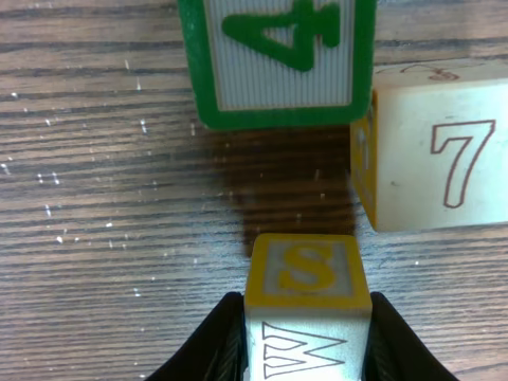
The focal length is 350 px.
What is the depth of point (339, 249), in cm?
9.5
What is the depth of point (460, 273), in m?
0.11
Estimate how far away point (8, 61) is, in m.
0.08
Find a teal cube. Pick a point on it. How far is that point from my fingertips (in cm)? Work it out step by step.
Where the fingertips would meet: at (292, 313), depth ≈ 9.5 cm
Teal cube: at (278, 52), depth ≈ 5.4 cm
Forward = object depth - fingertip depth = 5.4 - 9.5 = -4.1 cm
Right of the fingertips ≈ -0.2 cm
Down from the fingertips ≈ -5.6 cm
Total distance = sqrt(forward^2 + right^2 + down^2) = sqrt((-4.1)^2 + (-0.2)^2 + (-5.6)^2) = 6.9 cm
